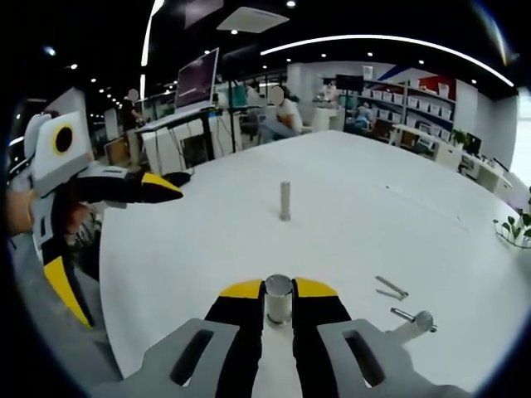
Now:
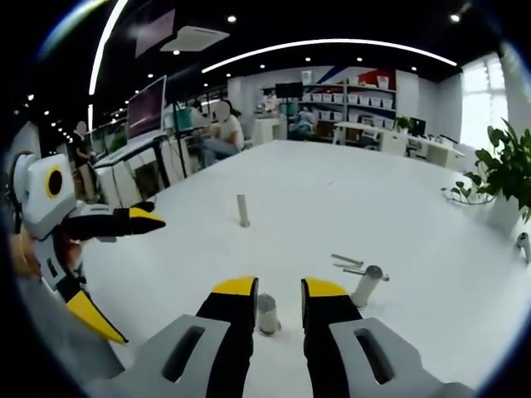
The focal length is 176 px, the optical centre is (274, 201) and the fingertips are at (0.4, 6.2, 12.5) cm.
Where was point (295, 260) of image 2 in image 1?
[333, 270]
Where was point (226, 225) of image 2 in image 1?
[264, 214]
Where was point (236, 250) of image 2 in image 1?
[268, 247]
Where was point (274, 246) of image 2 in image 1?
[313, 251]
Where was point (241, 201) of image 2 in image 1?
[284, 190]
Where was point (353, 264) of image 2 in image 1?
[397, 294]
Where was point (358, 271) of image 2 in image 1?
[405, 314]
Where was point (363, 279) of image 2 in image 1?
[409, 325]
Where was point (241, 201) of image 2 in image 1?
[284, 189]
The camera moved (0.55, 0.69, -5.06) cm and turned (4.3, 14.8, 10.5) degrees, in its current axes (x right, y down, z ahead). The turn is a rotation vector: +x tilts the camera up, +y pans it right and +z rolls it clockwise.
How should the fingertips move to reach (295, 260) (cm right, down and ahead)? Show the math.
Same point in image 1: (333, 270)
Lens distortion: too large to triangulate
Estimated depth: about 24.9 cm
Right of the camera: about 3.1 cm
Down from the camera: about 8.7 cm
From the fingertips = (right, down, depth) - fingertips = (3.1, 8.7, 24.9) - (0.4, 6.2, 12.5) = (2.7, 2.5, 12.4) cm
Between the fingers? no
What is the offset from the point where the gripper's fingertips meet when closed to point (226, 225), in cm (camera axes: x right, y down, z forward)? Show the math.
Same point in image 1: (264, 214)
Lens distortion: small
With the camera's turn undone = (264, 214) rotated by (-4.3, -14.8, -10.5) degrees = (221, 234)
Disparity in y = 234 - 225 = 9 px, too small to triangulate
Estimated depth: about 33.3 cm
Right of the camera: about -9.5 cm
Down from the camera: about 4.5 cm
From the fingertips = (right, down, depth) - fingertips = (-9.5, 4.5, 33.3) - (0.4, 6.2, 12.5) = (-9.9, -1.7, 20.8) cm
Between the fingers? no
